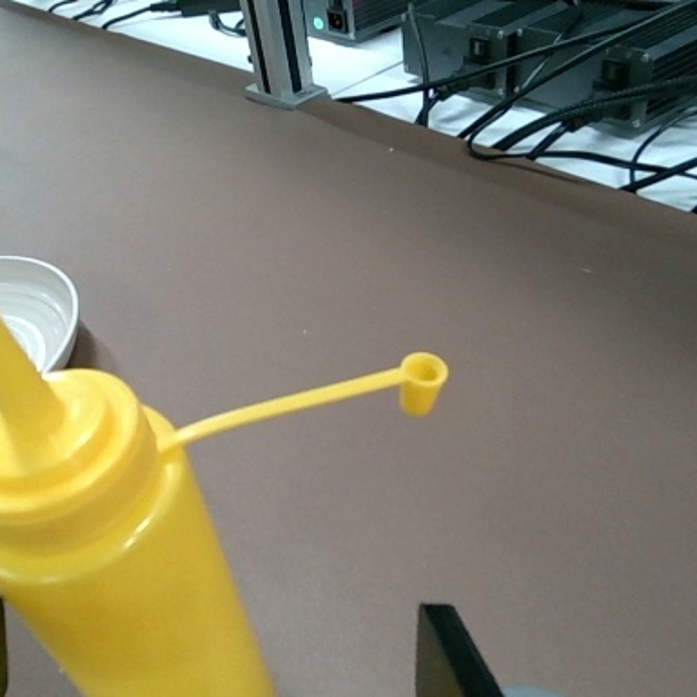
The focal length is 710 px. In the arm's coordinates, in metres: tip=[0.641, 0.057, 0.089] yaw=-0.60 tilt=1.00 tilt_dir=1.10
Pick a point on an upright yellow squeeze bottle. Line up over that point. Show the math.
Upright yellow squeeze bottle: pixel (124, 598)
Where the gripper would land: (218, 618)
Gap right in the image ~ -0.010 m
Gap up in the image ~ -0.013 m, after correcting for the viewing angle (in raw pixels, the point is above the landing spot)
Image right, in the arm's axes = (cos(yaw), sin(yaw)) = (cos(-0.60), sin(-0.60)) = (0.825, -0.565)
Image up, in the arm's axes = (-sin(yaw), cos(yaw)) = (0.565, 0.825)
Move = gap right * image right + gap up * image up = -0.010 * (0.825, -0.565) + (-0.013) * (0.565, 0.825) = (-0.016, -0.005) m
Goal = tip + move = (0.641, 0.057) + (-0.016, -0.005) = (0.625, 0.052) m
Distance to move = sqrt((-0.016)**2 + (-0.005)**2) = 0.017 m
Lined up before the move (within 0.02 m)? 0.017 < 0.02, so yes
